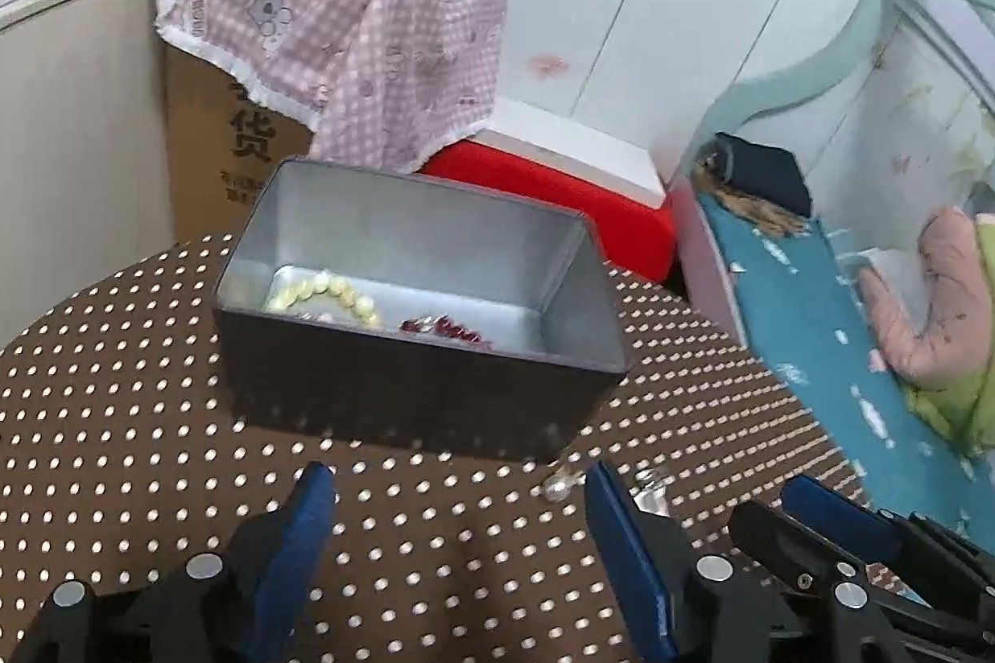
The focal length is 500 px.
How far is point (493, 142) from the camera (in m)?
1.19
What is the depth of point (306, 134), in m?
0.80
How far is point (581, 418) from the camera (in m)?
0.19
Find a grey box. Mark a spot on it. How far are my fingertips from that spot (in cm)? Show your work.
Where the fingertips would meet: at (462, 475), depth ≈ 13.1 cm
Grey box: at (517, 272), depth ≈ 25.1 cm
Ahead = object depth - fingertip depth = 25.1 - 13.1 = 12.0 cm
Right of the fingertips ≈ 2.7 cm
Down from the fingertips ≈ -7.2 cm
Distance = √(ahead² + right² + down²) = √(12.0² + 2.7² + (-7.2)²) = 14.3 cm
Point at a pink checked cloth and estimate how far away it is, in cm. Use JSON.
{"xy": [361, 21], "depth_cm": 59.6}
